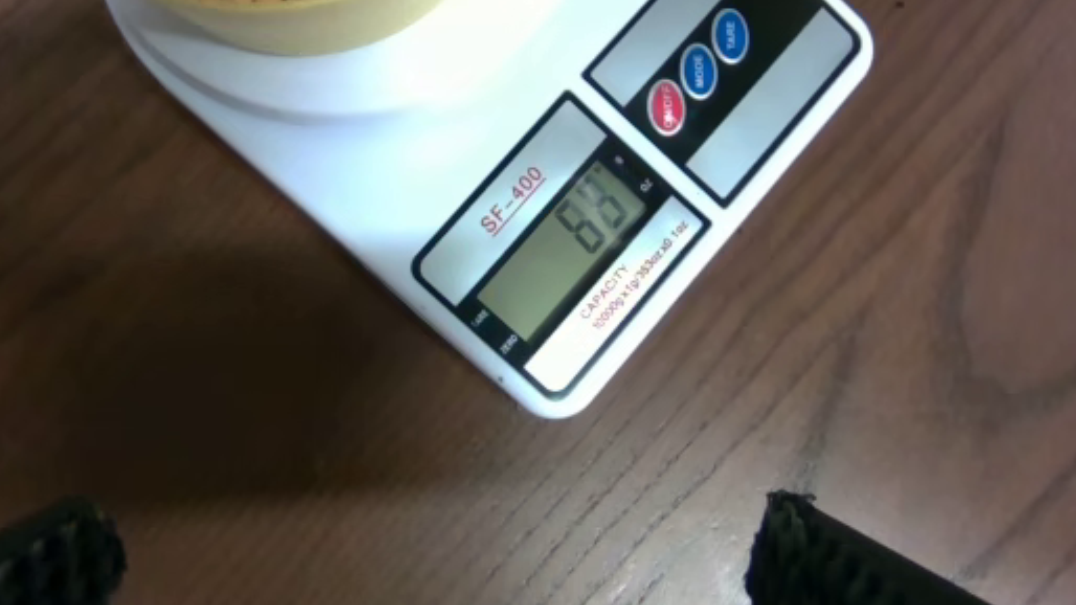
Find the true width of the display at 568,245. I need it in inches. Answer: 0.7 inches.
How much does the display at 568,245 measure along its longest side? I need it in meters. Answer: 0.050 meters.
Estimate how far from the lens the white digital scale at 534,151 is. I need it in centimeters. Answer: 18.3 centimeters.
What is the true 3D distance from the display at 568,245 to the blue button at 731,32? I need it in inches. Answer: 3.1 inches.
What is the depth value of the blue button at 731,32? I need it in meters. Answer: 0.192 meters.
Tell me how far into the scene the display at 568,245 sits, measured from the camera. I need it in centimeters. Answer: 18.1 centimeters.
